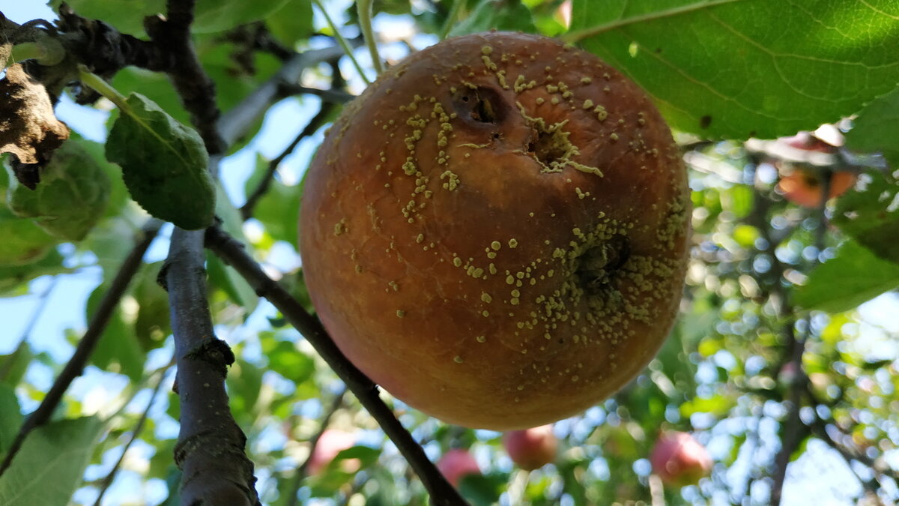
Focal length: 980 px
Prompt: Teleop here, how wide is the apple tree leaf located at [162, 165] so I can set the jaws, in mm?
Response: Around 21 millimeters, I'd say.

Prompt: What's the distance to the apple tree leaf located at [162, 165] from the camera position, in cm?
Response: I'd estimate 23.2 centimeters.

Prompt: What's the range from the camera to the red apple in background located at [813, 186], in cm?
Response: Around 76.4 centimeters.

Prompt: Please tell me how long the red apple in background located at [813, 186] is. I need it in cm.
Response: Looks like 6.0 centimeters.

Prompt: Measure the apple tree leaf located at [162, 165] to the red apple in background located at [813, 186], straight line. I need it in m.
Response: It's about 0.638 meters.

